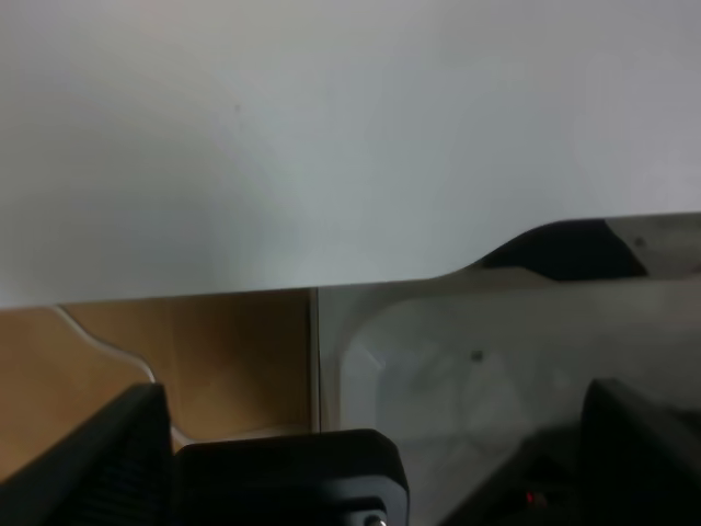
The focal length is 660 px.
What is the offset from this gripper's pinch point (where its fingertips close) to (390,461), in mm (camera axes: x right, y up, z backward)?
(12, -56, -170)

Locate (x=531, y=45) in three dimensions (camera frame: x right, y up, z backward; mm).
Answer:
(72, 90, -273)

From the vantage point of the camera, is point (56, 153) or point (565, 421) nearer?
point (56, 153)

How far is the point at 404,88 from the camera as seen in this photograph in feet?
0.896

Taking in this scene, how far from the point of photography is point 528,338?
1.912ft

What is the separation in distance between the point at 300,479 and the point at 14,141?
179mm

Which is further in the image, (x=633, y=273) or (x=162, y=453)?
(x=633, y=273)

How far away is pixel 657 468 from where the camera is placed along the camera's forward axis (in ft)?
0.310

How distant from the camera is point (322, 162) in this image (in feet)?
0.917

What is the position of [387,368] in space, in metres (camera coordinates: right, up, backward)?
(0.027, -0.088, -0.575)

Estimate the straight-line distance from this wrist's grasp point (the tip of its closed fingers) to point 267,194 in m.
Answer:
0.174

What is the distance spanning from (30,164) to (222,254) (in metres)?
0.083

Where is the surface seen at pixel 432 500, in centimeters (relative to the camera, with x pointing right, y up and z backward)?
(7.2, -22.2, -63.7)

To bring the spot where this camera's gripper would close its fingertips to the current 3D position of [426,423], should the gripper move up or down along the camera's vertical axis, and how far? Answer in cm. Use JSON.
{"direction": "down", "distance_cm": 11.1}

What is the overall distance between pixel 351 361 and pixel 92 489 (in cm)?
48.0

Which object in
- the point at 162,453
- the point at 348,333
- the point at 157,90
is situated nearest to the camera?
the point at 162,453

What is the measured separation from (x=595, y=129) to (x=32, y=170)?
0.768 feet

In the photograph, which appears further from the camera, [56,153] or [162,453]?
[56,153]

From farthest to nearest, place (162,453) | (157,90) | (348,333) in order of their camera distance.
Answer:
1. (348,333)
2. (157,90)
3. (162,453)

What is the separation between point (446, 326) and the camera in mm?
567

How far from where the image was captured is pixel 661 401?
2.032 feet

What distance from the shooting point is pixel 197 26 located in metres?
0.256

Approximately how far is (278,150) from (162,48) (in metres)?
0.058

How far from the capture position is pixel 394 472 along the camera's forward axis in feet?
0.949

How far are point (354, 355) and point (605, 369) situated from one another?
0.229 meters

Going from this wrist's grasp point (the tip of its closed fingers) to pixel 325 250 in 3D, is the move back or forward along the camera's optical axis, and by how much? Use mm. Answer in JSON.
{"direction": "forward", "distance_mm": 169}

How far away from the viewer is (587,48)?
10.88 inches
